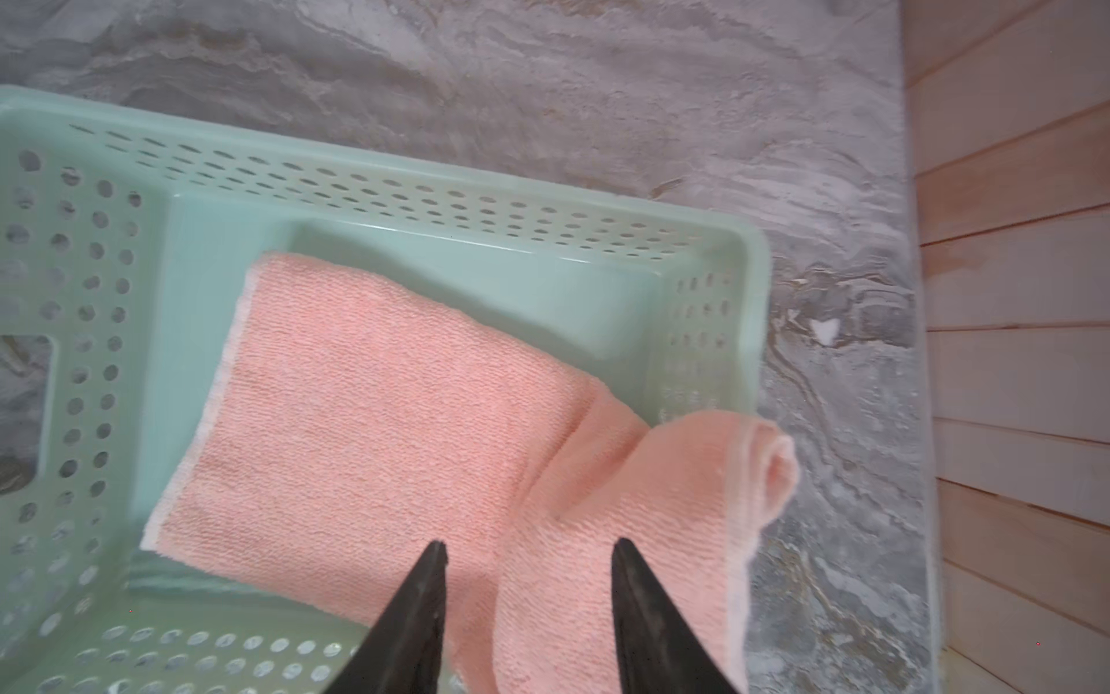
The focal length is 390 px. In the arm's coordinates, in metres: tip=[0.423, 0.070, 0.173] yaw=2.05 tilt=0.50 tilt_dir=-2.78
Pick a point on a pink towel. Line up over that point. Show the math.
Pink towel: at (391, 429)
Going straight down, the gripper lands at: (510, 433)
Offset right in the image ≈ -0.072 m
Offset up in the image ≈ 0.004 m
Image right, in the arm's axes = (cos(yaw), sin(yaw)) = (cos(2.05), sin(2.05)) = (-0.461, 0.887)
Image up, in the arm's axes = (-sin(yaw), cos(yaw)) = (-0.887, -0.461)
Move = offset right × image right + offset up × image up = -0.072 × (-0.461, 0.887) + 0.004 × (-0.887, -0.461) = (0.030, -0.066) m
Goal = tip + move = (0.423, 0.070) + (0.030, -0.066) = (0.453, 0.004) m
Length of the move = √(0.030² + (-0.066)²) = 0.072 m
Lined up before the move (within 0.02 m)? 0.072 ≥ 0.02, so no
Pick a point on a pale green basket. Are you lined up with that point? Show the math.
Pale green basket: at (144, 203)
Going straight down, the gripper lands at: (510, 433)
Offset right in the image ≈ -0.213 m
Offset up in the image ≈ 0.130 m
Image right, in the arm's axes = (cos(yaw), sin(yaw)) = (cos(2.05), sin(2.05)) = (-0.461, 0.887)
Image up, in the arm's axes = (-sin(yaw), cos(yaw)) = (-0.887, -0.461)
Move = offset right × image right + offset up × image up = -0.213 × (-0.461, 0.887) + 0.130 × (-0.887, -0.461) = (-0.017, -0.249) m
Goal = tip + move = (0.423, 0.070) + (-0.017, -0.249) = (0.406, -0.179) m
Length of the move = √((-0.017)² + (-0.249)²) = 0.250 m
Lined up (within 0.02 m)? 0.250 ≥ 0.02, so no
